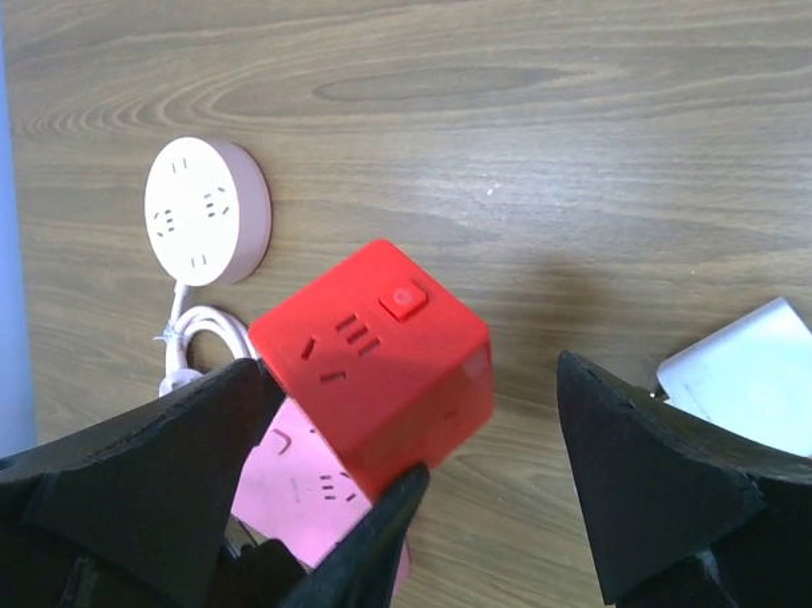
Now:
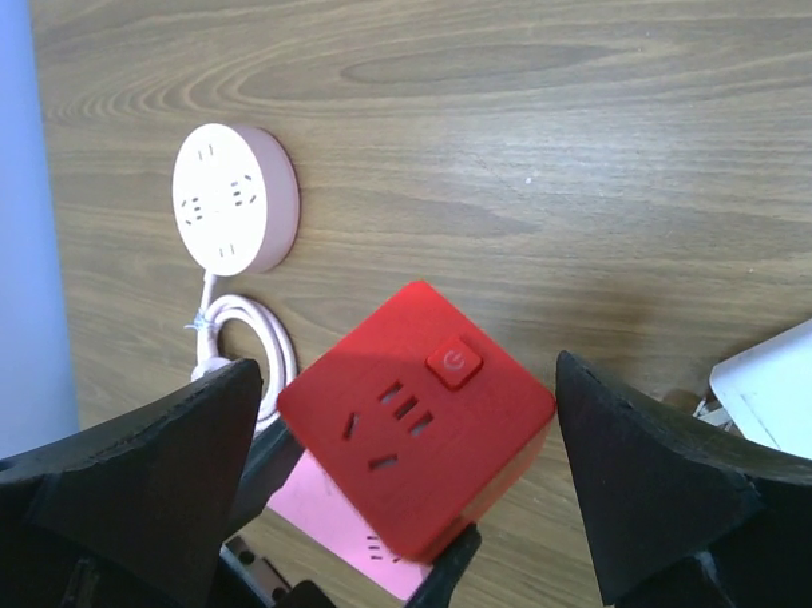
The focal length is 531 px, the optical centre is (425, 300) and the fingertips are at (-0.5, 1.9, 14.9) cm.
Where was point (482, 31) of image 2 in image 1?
[446, 54]
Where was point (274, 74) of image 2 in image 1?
[249, 91]
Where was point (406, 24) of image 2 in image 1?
[375, 47]
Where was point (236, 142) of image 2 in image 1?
[209, 155]
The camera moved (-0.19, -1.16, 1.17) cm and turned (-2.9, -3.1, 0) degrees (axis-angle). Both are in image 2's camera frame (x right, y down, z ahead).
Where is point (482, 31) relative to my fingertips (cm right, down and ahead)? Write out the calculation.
In image 1: (446, 54)
Lens distortion: small
Corrected for the turn = (446, 54) rotated by (2.9, 3.1, 0) degrees = (476, 20)
Disparity in y = 20 - 31 = -11 px
Pixels from centre = 20 - 300 = -280 px
Depth = (focal length · move down - pixels from centre · move ahead) / disparity = (531 · (-1.16) - (-280) · 1.17) / (-11) = (-615.96 - (-327.6)) / (-11) = -288.36 / (-11) = 26.2 cm
Right of the camera ≈ 2.9 cm
Down from the camera ≈ -13.4 cm
Offset = (right, down, depth) - fingertips = (2.9, -13.4, 26.2) - (-0.5, 1.9, 14.9) = (3.4, -15.3, 11.3) cm
Between the fingers? no
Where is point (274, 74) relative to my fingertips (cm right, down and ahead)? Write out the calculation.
In image 1: (249, 91)
Lens distortion: small, but the point shifts too little to triangulate reliably
Depth by eye ≈ 34.0 cm
Right of the camera ≈ -9.7 cm
Down from the camera ≈ -14.7 cm
Offset = (right, down, depth) - fingertips = (-9.7, -14.7, 34.0) - (-0.5, 1.9, 14.9) = (-9.2, -16.6, 19.1) cm
Between the fingers? no
